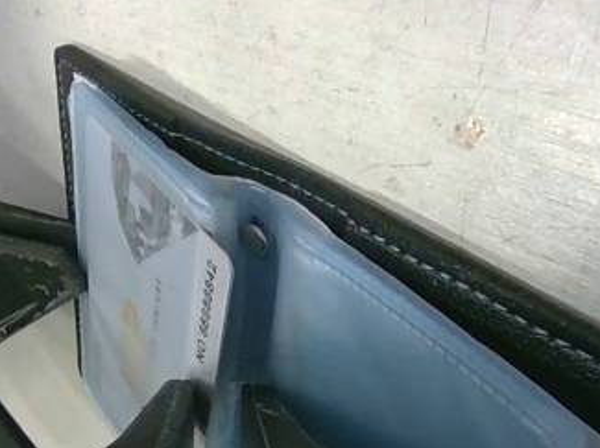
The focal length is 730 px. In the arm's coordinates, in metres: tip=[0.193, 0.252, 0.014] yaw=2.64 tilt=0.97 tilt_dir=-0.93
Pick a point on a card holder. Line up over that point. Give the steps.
Card holder: at (445, 377)
Spot straight below the gripper: (216, 396)
Offset right in the image ≈ 0.051 m
Offset up in the image ≈ 0.034 m
Image right, in the arm's axes = (cos(yaw), sin(yaw)) = (cos(2.64), sin(2.64)) = (-0.877, 0.481)
Image up, in the arm's axes = (-sin(yaw), cos(yaw)) = (-0.481, -0.877)
Move = offset right × image right + offset up × image up = 0.051 × (-0.877, 0.481) + 0.034 × (-0.481, -0.877) = (-0.061, -0.005) m
Goal = tip + move = (0.193, 0.252) + (-0.061, -0.005) = (0.132, 0.247) m
Distance to move = √((-0.061)² + (-0.005)²) = 0.061 m
Lined up before moving (within 0.02 m)? 0.061 ≥ 0.02, so no
